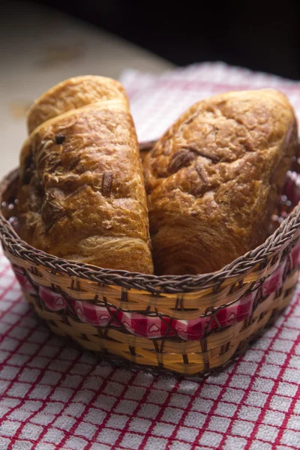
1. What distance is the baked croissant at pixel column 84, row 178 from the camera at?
48.9 centimeters
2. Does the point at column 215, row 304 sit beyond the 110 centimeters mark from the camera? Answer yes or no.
no
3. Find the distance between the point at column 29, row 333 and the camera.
53.3 centimeters
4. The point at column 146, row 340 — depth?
47.0 centimeters
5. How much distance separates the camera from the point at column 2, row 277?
58.8 centimeters
